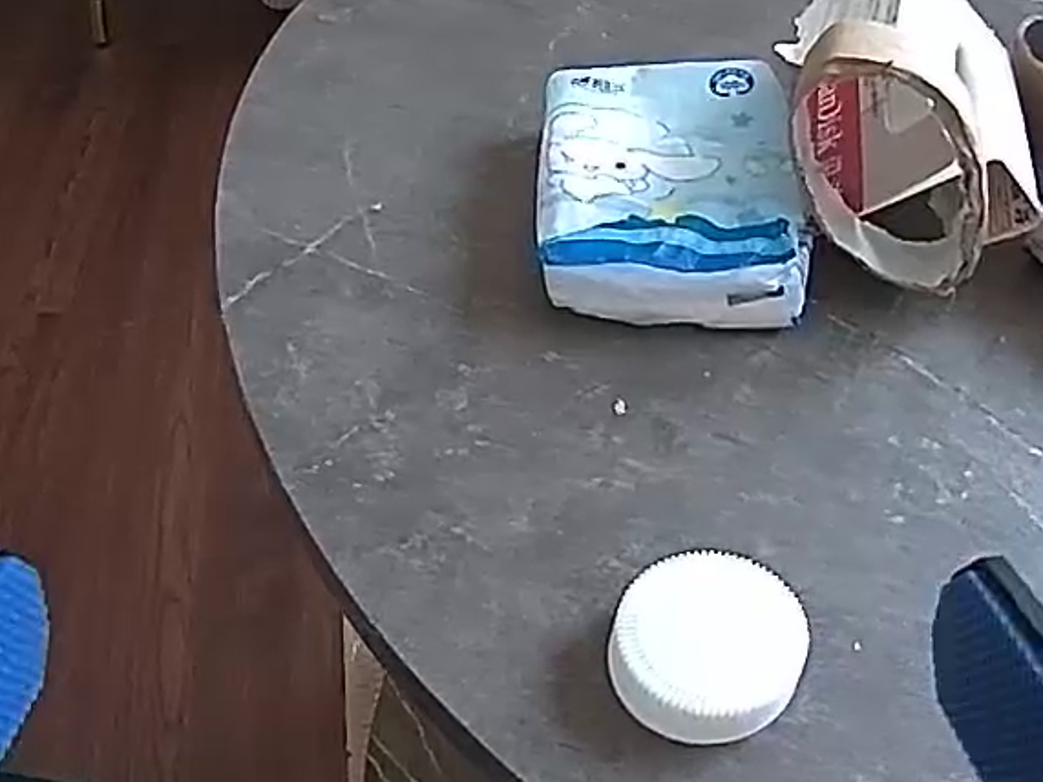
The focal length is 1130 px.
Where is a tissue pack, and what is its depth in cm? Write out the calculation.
Location: (676, 216)
Edges: (537, 194), (804, 194)
Size in pixels = 804 − 537 = 267 px
True size ≈ 5.7 cm
Depth = focal length × true size / size in pixels = 1130 × 5.7 / 267 = 24.1 cm
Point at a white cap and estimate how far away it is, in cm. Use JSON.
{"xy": [707, 636], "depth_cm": 16.4}
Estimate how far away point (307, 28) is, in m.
0.328
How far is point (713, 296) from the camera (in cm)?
22.2
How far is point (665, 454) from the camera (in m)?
0.205
